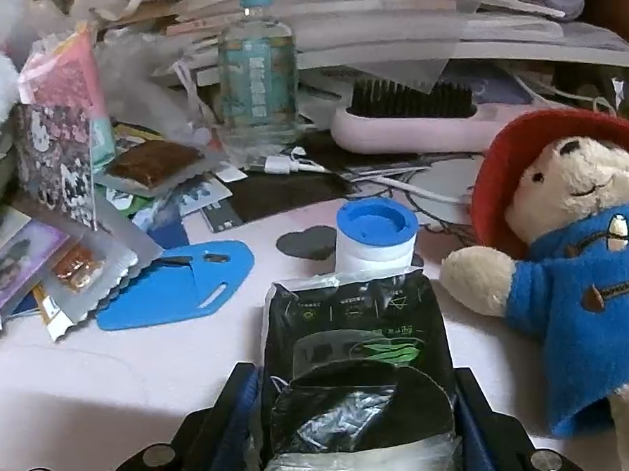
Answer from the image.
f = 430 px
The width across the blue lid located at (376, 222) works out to 29 millimeters.
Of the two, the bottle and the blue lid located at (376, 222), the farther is the bottle.
